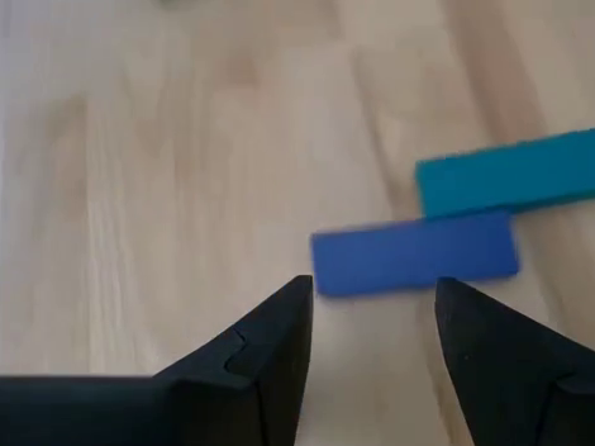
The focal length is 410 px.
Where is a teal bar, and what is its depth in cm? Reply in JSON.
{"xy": [555, 170], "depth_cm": 15.0}
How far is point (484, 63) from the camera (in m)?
0.181
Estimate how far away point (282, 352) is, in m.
0.071
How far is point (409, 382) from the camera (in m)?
0.151
